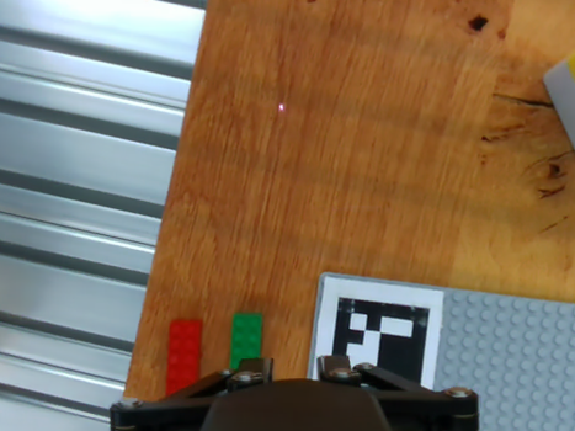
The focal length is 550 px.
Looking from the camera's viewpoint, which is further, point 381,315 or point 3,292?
point 3,292

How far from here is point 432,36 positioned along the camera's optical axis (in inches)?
11.98

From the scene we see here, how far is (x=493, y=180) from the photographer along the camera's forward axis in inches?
11.92

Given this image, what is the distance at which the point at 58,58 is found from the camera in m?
0.32

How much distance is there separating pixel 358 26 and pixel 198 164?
117 millimetres

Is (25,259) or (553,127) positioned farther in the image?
(25,259)

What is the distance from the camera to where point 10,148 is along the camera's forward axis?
32.2 cm

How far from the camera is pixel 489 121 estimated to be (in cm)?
30.3

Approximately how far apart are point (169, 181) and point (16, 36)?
0.393 feet

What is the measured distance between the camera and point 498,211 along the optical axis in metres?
0.30

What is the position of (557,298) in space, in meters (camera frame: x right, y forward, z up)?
(0.147, 0.301, -0.045)

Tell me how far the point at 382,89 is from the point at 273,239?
0.10m

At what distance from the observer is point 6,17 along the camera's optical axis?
1.054ft

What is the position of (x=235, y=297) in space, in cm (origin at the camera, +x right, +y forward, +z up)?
(-2.9, 31.2, -4.6)

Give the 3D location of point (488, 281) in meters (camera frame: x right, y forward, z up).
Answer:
(0.110, 0.303, -0.036)

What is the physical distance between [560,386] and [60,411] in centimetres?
28.0

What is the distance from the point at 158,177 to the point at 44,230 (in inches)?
2.83

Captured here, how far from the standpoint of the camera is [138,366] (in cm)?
31.6

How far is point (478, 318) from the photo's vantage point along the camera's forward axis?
11.87 inches

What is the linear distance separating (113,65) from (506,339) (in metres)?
0.27
